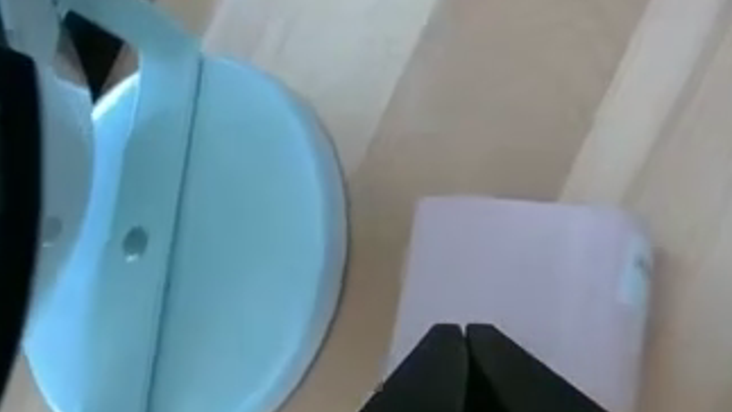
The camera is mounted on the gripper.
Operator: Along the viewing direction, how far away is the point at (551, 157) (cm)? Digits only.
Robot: 15.0
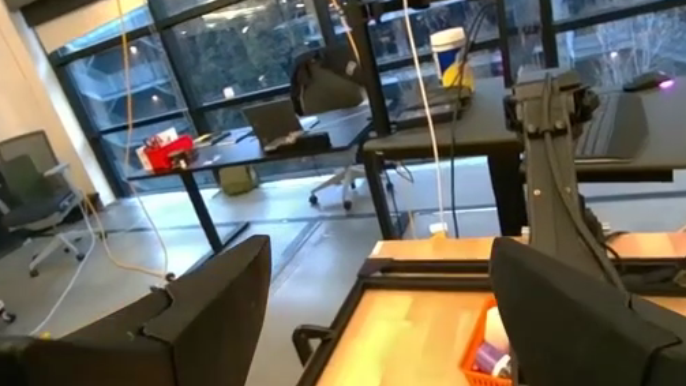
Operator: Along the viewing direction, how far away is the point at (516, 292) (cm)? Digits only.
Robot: 9.4
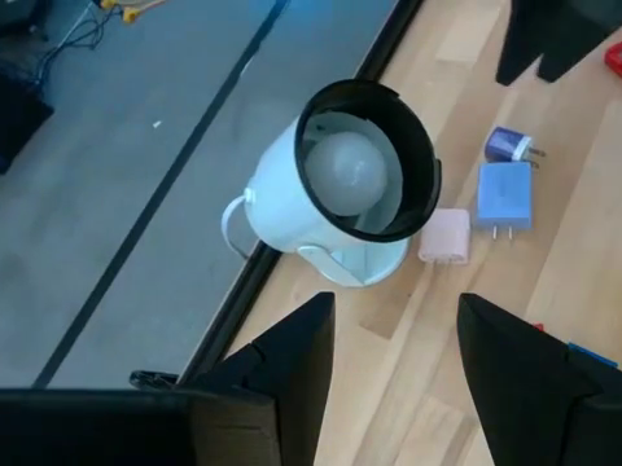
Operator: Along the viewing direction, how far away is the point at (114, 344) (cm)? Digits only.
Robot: 161.5
